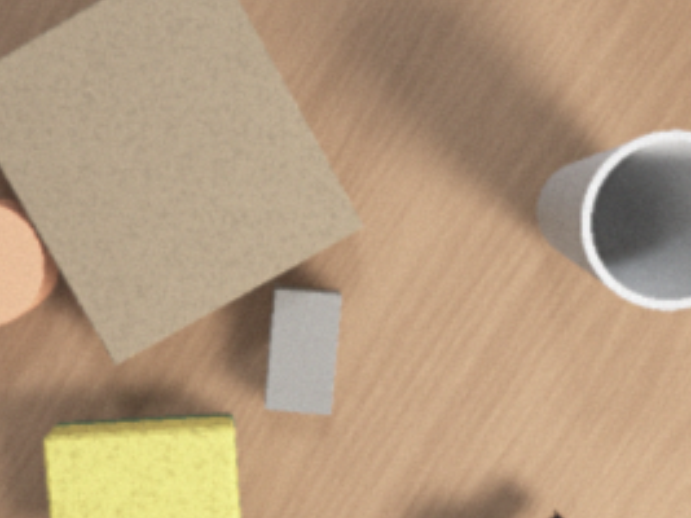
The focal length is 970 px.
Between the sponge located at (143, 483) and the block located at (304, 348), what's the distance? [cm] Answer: Around 9.5 cm.
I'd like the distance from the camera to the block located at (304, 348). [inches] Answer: Roughly 17.3 in from the viewpoint.
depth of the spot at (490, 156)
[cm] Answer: Roughly 45.7 cm from the viewpoint.
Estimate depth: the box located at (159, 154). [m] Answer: The box located at (159, 154) sits about 0.402 m away.
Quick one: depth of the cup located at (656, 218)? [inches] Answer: Estimated at 17.4 in.
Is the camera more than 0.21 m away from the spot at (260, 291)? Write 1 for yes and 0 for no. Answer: 1
